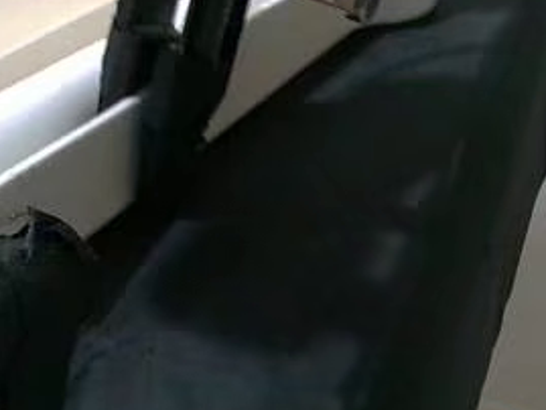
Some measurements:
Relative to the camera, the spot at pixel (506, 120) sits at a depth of 32.0cm.
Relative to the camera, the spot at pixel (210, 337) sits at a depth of 22.1cm.
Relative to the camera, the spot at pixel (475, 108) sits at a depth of 31.1cm.
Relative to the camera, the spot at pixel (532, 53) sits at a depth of 36.4cm.
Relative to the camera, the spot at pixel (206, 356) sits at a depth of 21.6cm.
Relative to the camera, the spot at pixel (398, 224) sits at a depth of 25.6cm.
